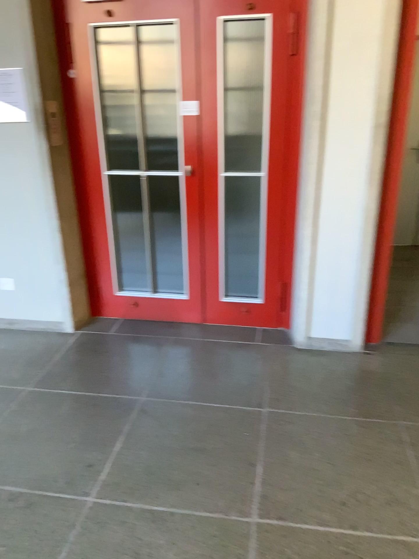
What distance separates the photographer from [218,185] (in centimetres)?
300

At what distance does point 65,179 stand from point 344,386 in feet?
7.23

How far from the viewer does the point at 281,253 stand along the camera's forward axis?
3055 mm

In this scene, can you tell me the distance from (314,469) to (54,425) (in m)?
1.27

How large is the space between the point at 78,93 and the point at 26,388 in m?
1.83

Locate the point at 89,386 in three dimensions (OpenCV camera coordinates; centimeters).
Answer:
(-68, 64, 264)

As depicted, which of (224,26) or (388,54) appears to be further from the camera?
(224,26)

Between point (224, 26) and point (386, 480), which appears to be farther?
point (224, 26)

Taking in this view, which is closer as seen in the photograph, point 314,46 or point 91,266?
point 314,46

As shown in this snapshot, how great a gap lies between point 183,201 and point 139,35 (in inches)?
39.8

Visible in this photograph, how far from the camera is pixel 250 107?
9.33 ft

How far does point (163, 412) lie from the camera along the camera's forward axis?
2.41m

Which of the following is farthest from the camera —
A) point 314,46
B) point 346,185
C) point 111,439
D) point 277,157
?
point 277,157

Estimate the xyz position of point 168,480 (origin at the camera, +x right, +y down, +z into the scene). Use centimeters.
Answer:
(-17, 88, 198)

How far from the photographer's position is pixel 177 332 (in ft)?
10.6

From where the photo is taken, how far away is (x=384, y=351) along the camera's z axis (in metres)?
2.97

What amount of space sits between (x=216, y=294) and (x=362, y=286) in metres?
1.00

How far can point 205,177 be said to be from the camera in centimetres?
299

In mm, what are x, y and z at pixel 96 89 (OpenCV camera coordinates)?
(-707, -1153, 2918)

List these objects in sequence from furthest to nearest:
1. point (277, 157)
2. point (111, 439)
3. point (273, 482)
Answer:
1. point (277, 157)
2. point (111, 439)
3. point (273, 482)

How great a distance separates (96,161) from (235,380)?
1672mm

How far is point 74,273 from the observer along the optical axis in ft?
10.8

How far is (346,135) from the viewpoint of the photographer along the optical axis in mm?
2572
